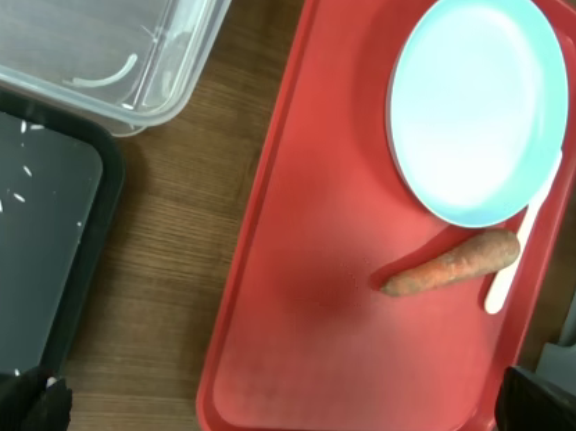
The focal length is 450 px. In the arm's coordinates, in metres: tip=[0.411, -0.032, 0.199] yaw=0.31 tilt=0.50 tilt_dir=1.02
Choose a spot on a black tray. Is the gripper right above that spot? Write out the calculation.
Black tray: pixel (11, 312)
Where the gripper would land: (154, 240)
Gap right in the picture ≈ -0.081 m
Gap up in the picture ≈ -0.038 m
Picture right, in the arm's axes = (cos(yaw), sin(yaw)) = (cos(0.31), sin(0.31)) = (0.952, 0.305)
Picture up, in the arm's axes = (-sin(yaw), cos(yaw)) = (-0.305, 0.952)
Move = gap right × picture right + gap up × picture up = -0.081 × (0.952, 0.305) + (-0.038) × (-0.305, 0.952) = (-0.066, -0.061) m
New position = tip + move = (0.411, -0.032) + (-0.066, -0.061) = (0.345, -0.093) m
Distance to move = √((-0.066)² + (-0.061)²) = 0.090 m
Lined up (within 0.02 m)? 0.090 ≥ 0.02, so no
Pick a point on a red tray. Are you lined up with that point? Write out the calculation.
Red tray: pixel (354, 373)
Where the gripper would land: (154, 240)
Gap right in the picture ≈ 0.153 m
Gap up in the picture ≈ -0.116 m
Picture right, in the arm's axes = (cos(yaw), sin(yaw)) = (cos(0.31), sin(0.31)) = (0.952, 0.305)
Picture up, in the arm's axes = (-sin(yaw), cos(yaw)) = (-0.305, 0.952)
Move = gap right × picture right + gap up × picture up = 0.153 × (0.952, 0.305) + (-0.116) × (-0.305, 0.952) = (0.181, -0.064) m
New position = tip + move = (0.411, -0.032) + (0.181, -0.064) = (0.592, -0.096) m
Distance to move = √(0.181² + (-0.064)²) = 0.192 m
Lined up (within 0.02 m)? 0.192 ≥ 0.02, so no
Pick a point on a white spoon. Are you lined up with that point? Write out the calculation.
White spoon: pixel (498, 290)
Where the gripper would land: (154, 240)
Gap right in the picture ≈ 0.296 m
Gap up in the picture ≈ -0.059 m
Picture right, in the arm's axes = (cos(yaw), sin(yaw)) = (cos(0.31), sin(0.31)) = (0.952, 0.305)
Picture up, in the arm's axes = (-sin(yaw), cos(yaw)) = (-0.305, 0.952)
Move = gap right × picture right + gap up × picture up = 0.296 × (0.952, 0.305) + (-0.059) × (-0.305, 0.952) = (0.300, 0.034) m
New position = tip + move = (0.411, -0.032) + (0.300, 0.034) = (0.711, 0.002) m
Distance to move = √(0.300² + 0.034²) = 0.302 m
Lined up (within 0.02 m)? 0.302 ≥ 0.02, so no
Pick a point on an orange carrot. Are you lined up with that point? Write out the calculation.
Orange carrot: pixel (486, 252)
Where the gripper would land: (154, 240)
Gap right in the picture ≈ 0.252 m
Gap up in the picture ≈ -0.018 m
Picture right, in the arm's axes = (cos(yaw), sin(yaw)) = (cos(0.31), sin(0.31)) = (0.952, 0.305)
Picture up, in the arm's axes = (-sin(yaw), cos(yaw)) = (-0.305, 0.952)
Move = gap right × picture right + gap up × picture up = 0.252 × (0.952, 0.305) + (-0.018) × (-0.305, 0.952) = (0.245, 0.060) m
New position = tip + move = (0.411, -0.032) + (0.245, 0.060) = (0.656, 0.028) m
Distance to move = √(0.245² + 0.060²) = 0.252 m
Lined up (within 0.02 m)? 0.252 ≥ 0.02, so no
